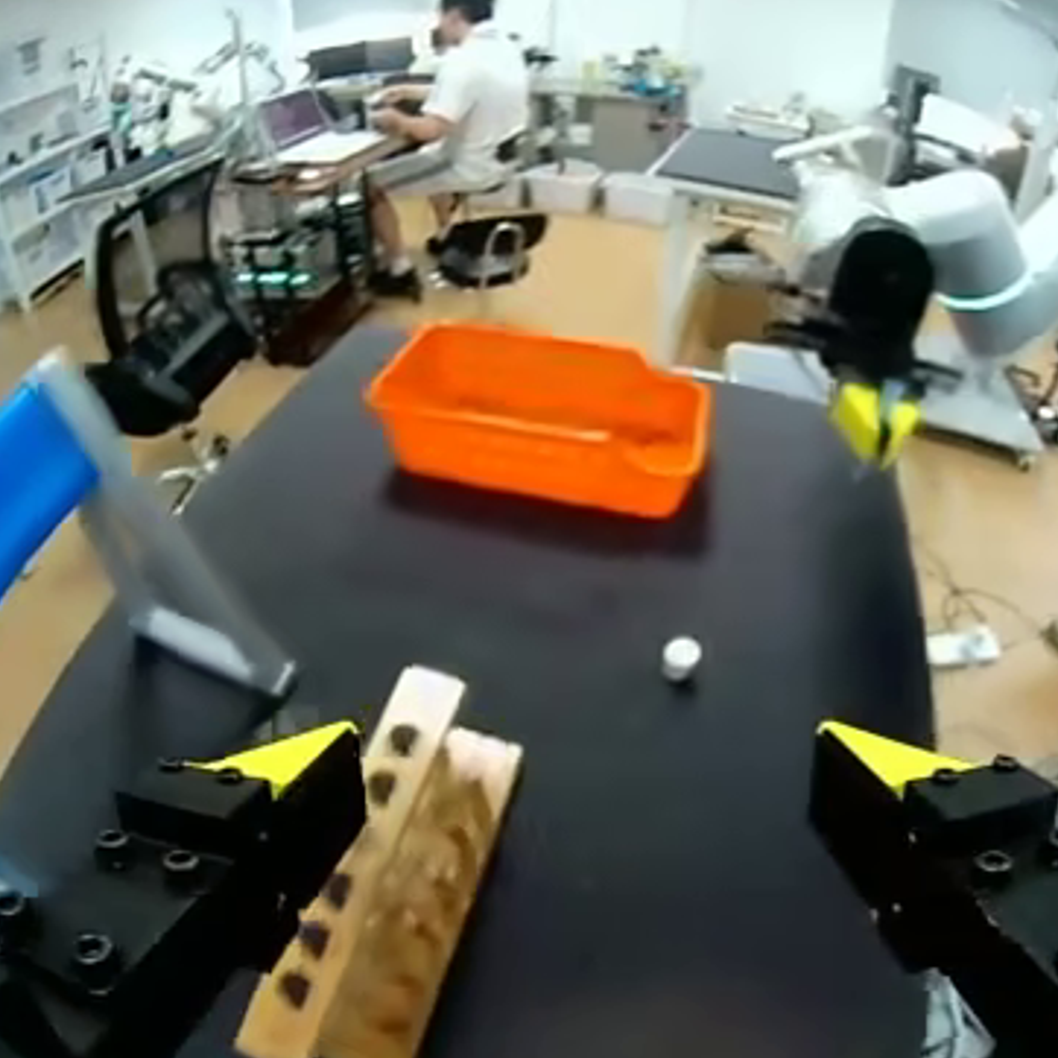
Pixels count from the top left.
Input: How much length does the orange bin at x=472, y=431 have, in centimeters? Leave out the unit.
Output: 32.4
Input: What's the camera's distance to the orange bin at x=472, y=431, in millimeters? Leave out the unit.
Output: 509
